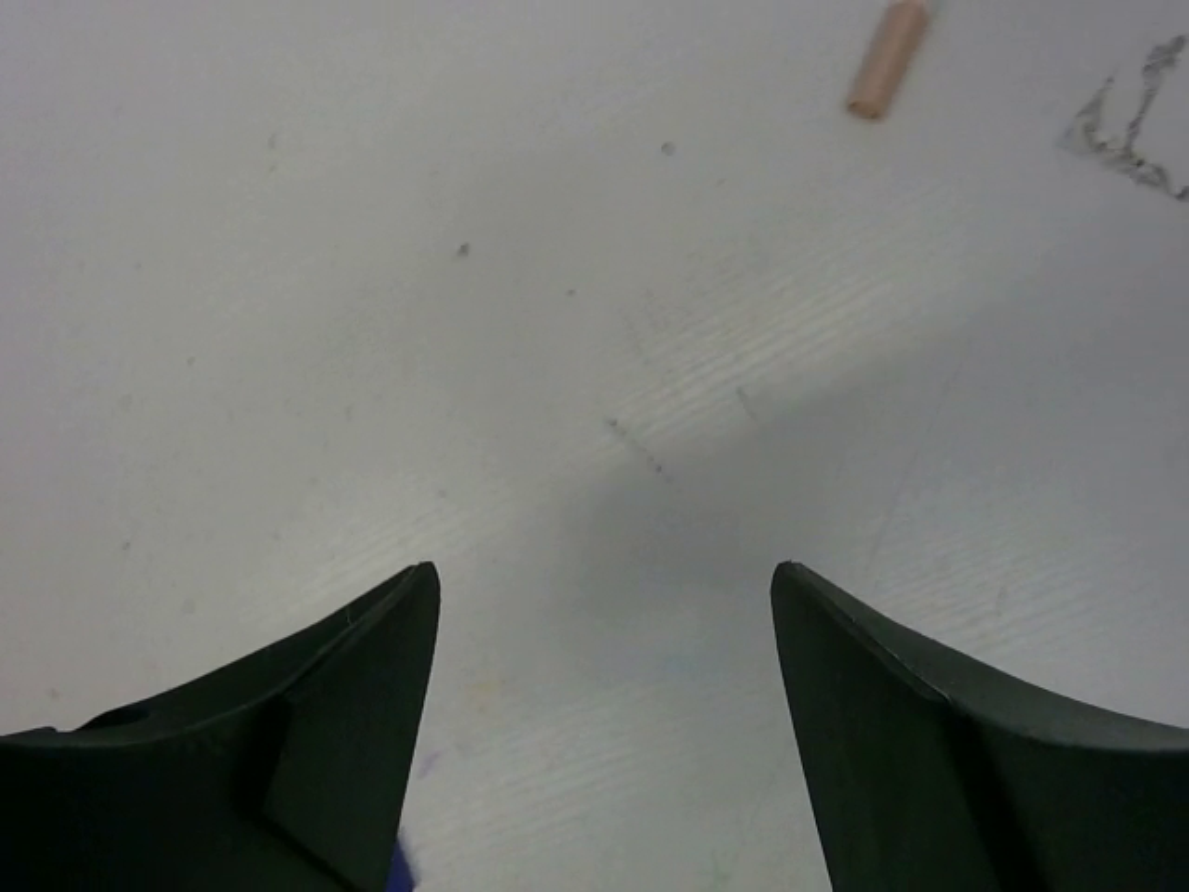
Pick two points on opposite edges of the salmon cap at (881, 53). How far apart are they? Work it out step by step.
Physical span ~ 1.4 cm
Endpoints: (867, 46), (907, 66)
Apparent span = sqrt((907 - 867)**2 + (66 - 46)**2) = 45 px
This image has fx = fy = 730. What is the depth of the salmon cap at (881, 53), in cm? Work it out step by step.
Depth = focal length * physical span / apparent span = 730 * 1.4 / 45 = 22.7 cm
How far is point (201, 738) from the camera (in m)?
0.064
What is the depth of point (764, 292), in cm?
23.0
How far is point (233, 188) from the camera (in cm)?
26.3
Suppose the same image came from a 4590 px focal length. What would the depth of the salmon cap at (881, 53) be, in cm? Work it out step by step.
Depth = focal length * physical span / apparent span = 4590 * 1.4 / 45 = 142.8 cm
